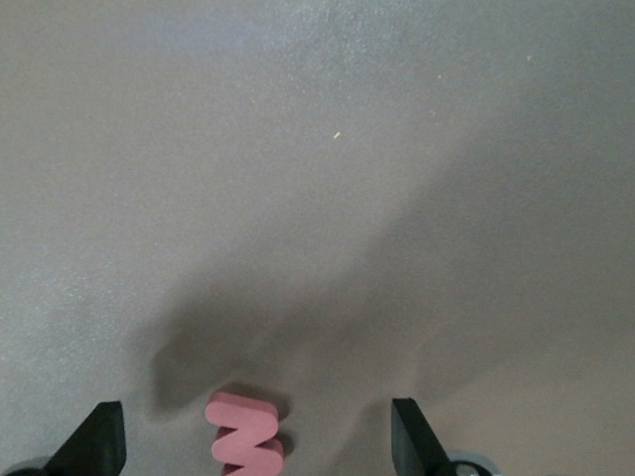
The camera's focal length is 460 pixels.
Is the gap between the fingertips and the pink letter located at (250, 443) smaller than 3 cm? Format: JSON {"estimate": true}
